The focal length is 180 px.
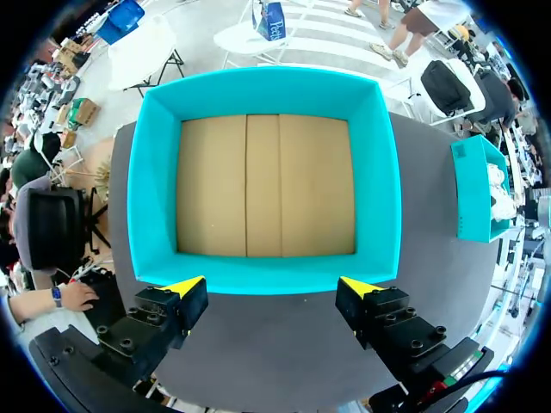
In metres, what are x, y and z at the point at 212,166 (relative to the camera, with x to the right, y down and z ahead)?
(-0.118, -0.086, 0.330)

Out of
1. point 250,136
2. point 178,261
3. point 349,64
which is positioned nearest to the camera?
point 178,261

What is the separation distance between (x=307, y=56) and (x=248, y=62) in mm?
505

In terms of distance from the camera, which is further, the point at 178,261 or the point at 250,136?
the point at 250,136

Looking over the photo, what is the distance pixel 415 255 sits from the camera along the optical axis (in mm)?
343

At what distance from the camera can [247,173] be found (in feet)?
1.086

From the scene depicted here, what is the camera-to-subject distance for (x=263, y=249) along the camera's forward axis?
0.333 metres

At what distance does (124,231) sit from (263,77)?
0.444 metres

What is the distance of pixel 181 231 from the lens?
0.331 meters

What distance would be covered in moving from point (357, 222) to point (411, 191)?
178 millimetres

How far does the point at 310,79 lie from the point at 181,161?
28.5cm

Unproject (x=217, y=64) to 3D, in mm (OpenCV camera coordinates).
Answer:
(-465, -1212, 1096)

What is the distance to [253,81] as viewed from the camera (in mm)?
221

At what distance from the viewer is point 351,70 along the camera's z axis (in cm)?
111.1

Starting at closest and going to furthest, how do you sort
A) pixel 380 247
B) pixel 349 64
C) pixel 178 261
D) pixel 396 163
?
pixel 396 163, pixel 380 247, pixel 178 261, pixel 349 64

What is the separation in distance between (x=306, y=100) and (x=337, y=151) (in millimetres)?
118

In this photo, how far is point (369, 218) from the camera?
11.04 inches

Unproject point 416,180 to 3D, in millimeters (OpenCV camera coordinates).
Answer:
(350, -75, 341)

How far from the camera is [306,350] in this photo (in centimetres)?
34.2

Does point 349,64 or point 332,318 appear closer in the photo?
point 332,318

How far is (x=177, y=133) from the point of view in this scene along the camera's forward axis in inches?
12.48

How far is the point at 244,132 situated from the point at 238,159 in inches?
2.21

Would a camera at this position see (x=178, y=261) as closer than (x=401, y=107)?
Yes
